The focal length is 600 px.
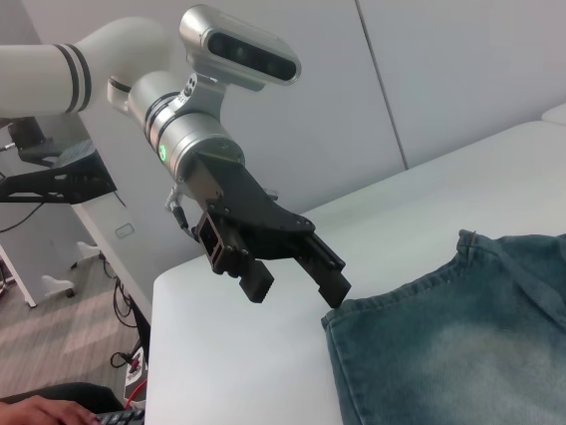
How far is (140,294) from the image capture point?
1782 mm

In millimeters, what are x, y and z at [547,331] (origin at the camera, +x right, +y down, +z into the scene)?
(190, 86, 434)

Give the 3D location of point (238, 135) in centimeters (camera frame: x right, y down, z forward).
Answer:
(-5.9, -10.4, 81.0)

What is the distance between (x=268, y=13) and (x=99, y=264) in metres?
2.936

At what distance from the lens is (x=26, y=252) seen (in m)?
3.183

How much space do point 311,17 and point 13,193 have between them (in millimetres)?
1283

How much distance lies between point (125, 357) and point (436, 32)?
175.5 cm

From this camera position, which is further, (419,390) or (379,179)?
(379,179)

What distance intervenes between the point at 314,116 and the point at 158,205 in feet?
0.805

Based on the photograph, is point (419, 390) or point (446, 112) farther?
point (446, 112)

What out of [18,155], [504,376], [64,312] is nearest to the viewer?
[504,376]

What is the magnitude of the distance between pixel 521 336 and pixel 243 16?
0.510m

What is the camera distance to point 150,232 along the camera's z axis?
852 mm

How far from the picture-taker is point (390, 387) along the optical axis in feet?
1.459

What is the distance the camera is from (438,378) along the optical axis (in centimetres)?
43.5

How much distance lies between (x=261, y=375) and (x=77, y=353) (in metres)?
2.123

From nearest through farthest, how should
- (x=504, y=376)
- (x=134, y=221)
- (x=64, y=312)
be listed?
(x=504, y=376) → (x=134, y=221) → (x=64, y=312)

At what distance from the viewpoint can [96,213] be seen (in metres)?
1.678

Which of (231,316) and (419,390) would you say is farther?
(231,316)

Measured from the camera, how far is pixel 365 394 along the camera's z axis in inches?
17.59

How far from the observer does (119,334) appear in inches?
97.02

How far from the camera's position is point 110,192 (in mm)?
1685

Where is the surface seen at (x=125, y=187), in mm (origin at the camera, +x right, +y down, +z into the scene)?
(-213, -34, 821)
